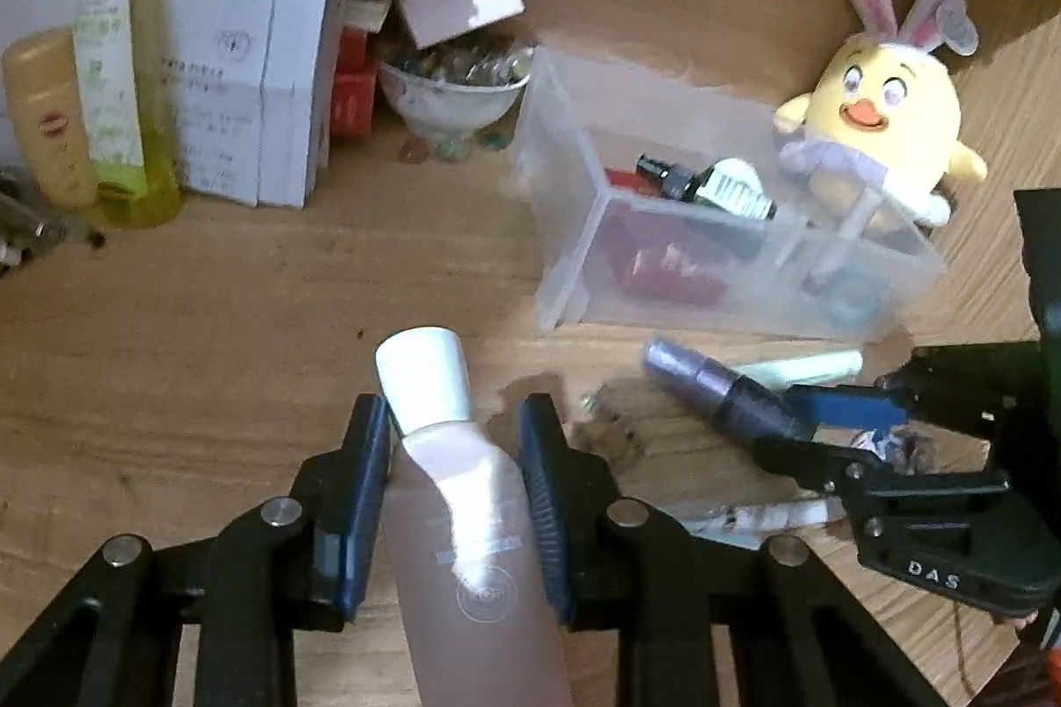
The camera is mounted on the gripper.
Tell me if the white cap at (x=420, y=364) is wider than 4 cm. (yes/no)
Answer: no
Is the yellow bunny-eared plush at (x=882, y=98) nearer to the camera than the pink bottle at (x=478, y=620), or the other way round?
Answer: the pink bottle
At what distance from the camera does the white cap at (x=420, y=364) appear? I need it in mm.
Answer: roughly 119 mm
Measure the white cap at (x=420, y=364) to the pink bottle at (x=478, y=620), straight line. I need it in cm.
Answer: roughly 5.8 cm
